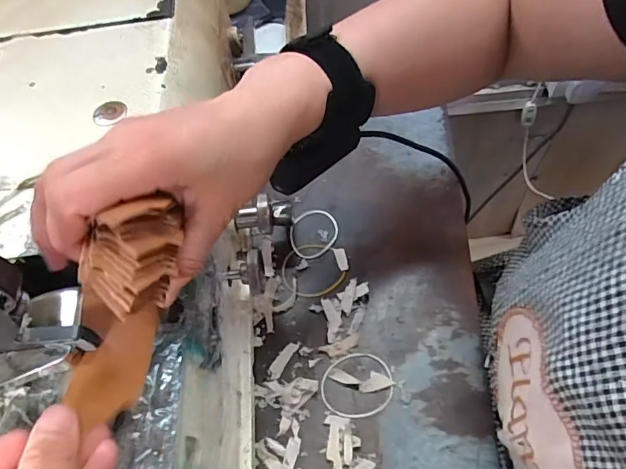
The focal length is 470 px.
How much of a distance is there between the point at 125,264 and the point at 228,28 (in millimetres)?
347

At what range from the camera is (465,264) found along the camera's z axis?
16.12 inches

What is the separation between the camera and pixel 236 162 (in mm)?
237

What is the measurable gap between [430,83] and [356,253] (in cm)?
16.9

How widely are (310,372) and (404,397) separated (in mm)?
74

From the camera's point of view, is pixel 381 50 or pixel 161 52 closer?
pixel 381 50

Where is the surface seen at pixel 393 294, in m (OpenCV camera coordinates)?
(0.068, 0.051, 0.400)

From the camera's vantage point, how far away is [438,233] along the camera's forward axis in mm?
426

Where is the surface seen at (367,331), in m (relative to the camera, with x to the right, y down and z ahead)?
(0.044, 0.079, 0.384)

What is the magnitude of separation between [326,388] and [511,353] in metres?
0.14

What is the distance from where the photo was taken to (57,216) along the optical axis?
0.678 ft

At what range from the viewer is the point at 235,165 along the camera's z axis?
0.24m

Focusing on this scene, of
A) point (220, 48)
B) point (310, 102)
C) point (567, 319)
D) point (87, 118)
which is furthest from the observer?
point (220, 48)

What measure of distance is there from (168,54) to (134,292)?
0.786 feet

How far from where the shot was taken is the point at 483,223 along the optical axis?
1209mm

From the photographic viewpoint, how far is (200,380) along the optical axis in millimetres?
271

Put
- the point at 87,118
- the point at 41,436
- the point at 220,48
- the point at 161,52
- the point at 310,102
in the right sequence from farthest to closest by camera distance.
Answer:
the point at 220,48 → the point at 161,52 → the point at 87,118 → the point at 310,102 → the point at 41,436

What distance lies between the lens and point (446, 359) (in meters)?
0.37

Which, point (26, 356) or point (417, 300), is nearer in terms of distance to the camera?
point (26, 356)

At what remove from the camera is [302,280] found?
41.8cm

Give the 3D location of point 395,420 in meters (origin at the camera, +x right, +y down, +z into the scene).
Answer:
(0.061, 0.137, 0.349)

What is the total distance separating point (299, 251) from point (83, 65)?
0.23m

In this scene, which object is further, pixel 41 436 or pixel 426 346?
pixel 426 346
